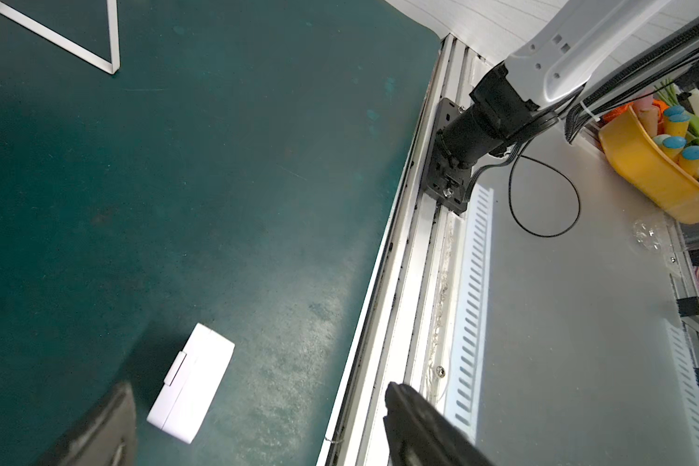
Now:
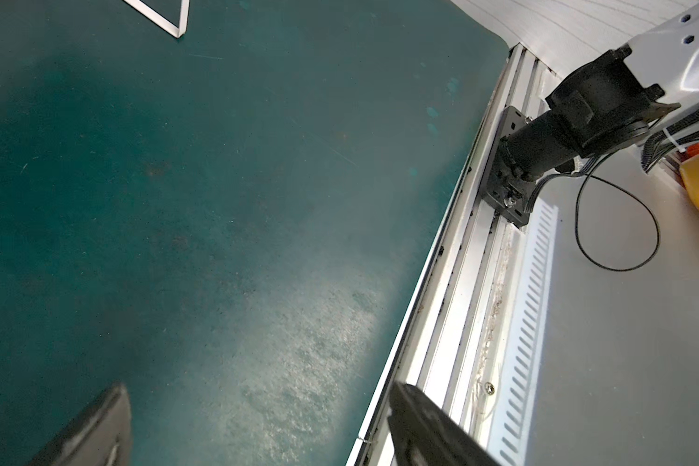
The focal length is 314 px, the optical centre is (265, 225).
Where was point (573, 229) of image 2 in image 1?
[508, 205]
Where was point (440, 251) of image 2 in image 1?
[390, 247]
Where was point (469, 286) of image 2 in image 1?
[418, 277]
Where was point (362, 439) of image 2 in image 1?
[330, 440]
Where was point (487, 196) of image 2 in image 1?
[428, 189]
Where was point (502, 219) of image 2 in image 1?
[444, 208]
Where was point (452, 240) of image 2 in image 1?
[400, 235]
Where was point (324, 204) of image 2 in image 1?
[275, 222]
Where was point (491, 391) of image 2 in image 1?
[442, 374]
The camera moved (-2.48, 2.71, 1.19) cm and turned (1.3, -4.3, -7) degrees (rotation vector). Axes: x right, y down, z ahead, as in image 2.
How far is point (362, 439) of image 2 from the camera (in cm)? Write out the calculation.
In image 1: (330, 440)
Lens distortion: small, but non-square pixels can throw off triangulation
Estimated depth ≈ 24.7 cm
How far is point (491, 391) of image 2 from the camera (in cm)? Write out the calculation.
In image 1: (442, 374)
Lens distortion: small, but non-square pixels can throw off triangulation
Estimated depth ≈ 29.3 cm
